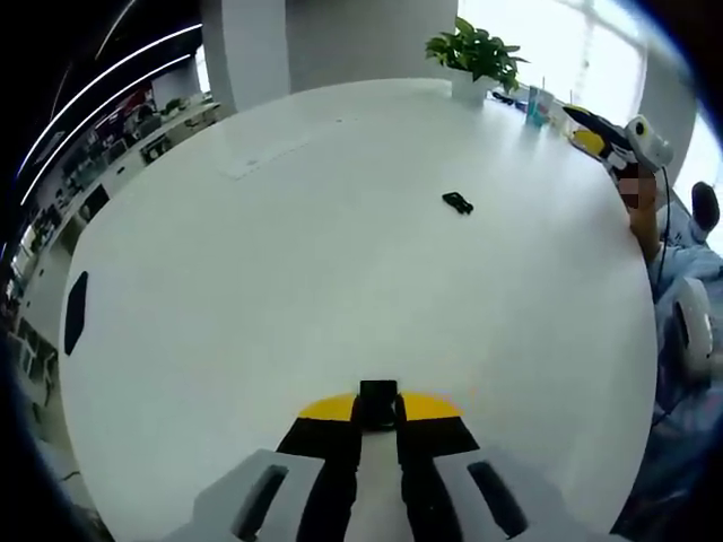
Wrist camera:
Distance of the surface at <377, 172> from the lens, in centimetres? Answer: It's about 25.4 centimetres away.
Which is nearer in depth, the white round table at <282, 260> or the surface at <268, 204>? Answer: The closer one is the white round table at <282, 260>.
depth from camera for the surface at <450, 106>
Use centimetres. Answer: Approximately 51.9 centimetres.
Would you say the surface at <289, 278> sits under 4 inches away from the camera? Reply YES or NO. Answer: NO
